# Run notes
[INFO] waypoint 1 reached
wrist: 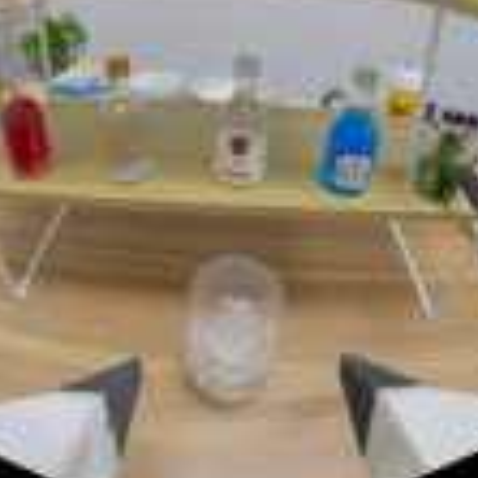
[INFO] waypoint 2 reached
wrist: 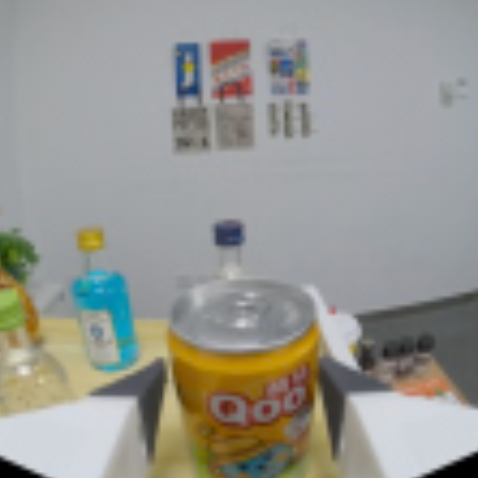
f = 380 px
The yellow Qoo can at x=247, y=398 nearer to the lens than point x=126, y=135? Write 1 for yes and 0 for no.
1
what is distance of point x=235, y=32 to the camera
Roughly 169.5 centimetres.
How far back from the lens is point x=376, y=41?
Point x=376, y=41 sits about 173.0 centimetres away.
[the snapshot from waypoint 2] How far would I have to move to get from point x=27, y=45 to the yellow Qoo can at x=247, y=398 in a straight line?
I'd say 221.4 centimetres.
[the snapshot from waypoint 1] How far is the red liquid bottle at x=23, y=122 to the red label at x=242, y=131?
I'd say 17.2 centimetres.
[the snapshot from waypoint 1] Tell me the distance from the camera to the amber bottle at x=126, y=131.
Estimated at 25.3 centimetres.
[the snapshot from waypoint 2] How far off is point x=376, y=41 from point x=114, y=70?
About 141.9 centimetres, straight-line.
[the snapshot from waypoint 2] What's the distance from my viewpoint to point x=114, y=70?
171.9 centimetres from the camera.
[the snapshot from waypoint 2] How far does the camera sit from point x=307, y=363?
That's 12.1 centimetres.
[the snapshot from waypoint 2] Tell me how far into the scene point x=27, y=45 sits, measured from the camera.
The depth is 164.0 centimetres.
